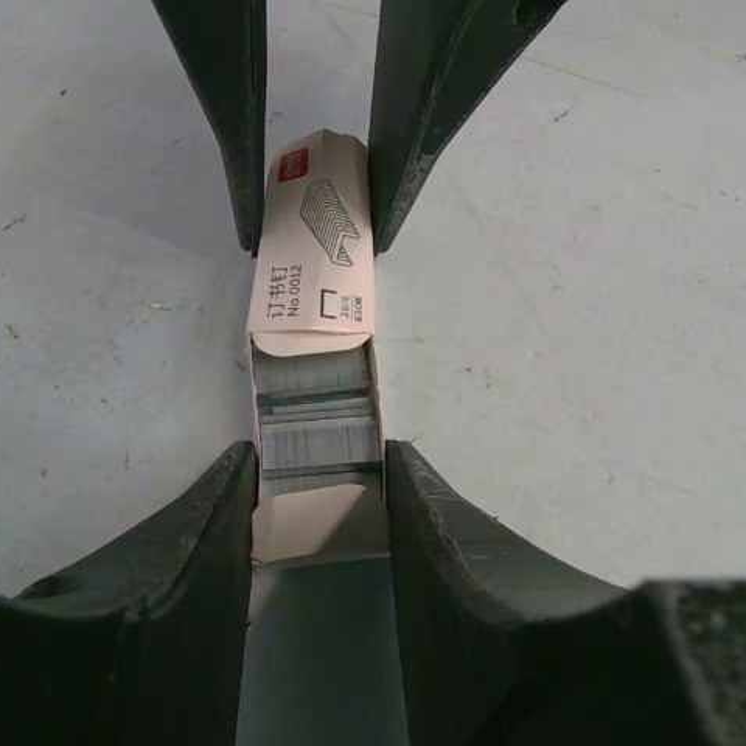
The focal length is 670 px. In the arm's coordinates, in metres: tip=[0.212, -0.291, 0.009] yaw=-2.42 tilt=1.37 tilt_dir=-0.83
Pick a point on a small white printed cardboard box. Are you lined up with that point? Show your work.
Small white printed cardboard box: pixel (322, 524)
Going straight down, the gripper lands at: (321, 454)
Gap right in the image ≈ 0.001 m
Gap up in the image ≈ -0.018 m
Image right, in the arm's axes = (cos(yaw), sin(yaw)) = (cos(-2.42), sin(-2.42)) = (-0.751, -0.661)
Image up, in the arm's axes = (-sin(yaw), cos(yaw)) = (0.661, -0.751)
Move = gap right · image right + gap up · image up = 0.001 · (-0.751, -0.661) + (-0.018) · (0.661, -0.751) = (-0.013, 0.013) m
Target = tip + move = (0.212, -0.291) + (-0.013, 0.013) = (0.199, -0.278) m
Length of the move = √((-0.013)² + 0.013²) = 0.018 m
Lined up (within 0.02 m)? 0.018 < 0.02, so yes
